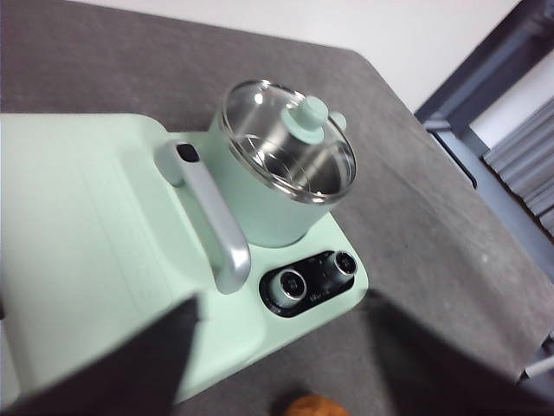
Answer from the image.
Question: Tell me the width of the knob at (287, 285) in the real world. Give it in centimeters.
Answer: ~3.8 centimeters

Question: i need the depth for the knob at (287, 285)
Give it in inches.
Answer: ~14.7 inches

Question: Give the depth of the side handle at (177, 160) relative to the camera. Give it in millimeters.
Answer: ~332 millimeters

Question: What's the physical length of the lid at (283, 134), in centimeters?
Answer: ~15.1 centimeters

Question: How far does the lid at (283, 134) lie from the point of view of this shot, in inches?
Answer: ~15.7 inches

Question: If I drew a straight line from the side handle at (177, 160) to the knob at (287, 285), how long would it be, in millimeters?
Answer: ~153 millimeters

